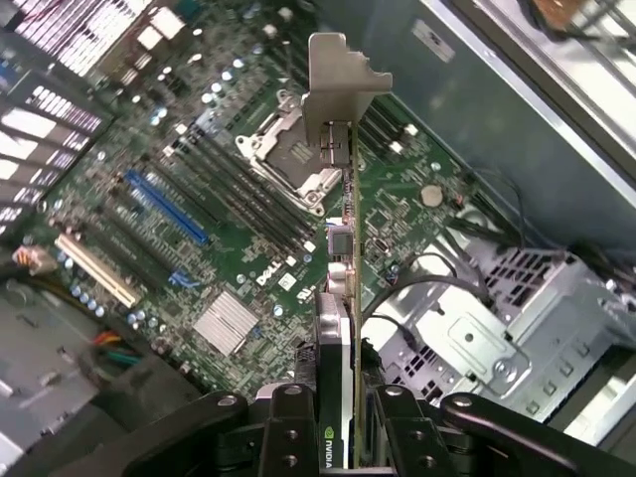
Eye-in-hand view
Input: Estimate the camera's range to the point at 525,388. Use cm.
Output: Roughly 28.3cm
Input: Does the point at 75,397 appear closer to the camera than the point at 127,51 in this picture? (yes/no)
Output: Yes
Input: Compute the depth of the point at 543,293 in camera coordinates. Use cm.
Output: Roughly 28.4cm
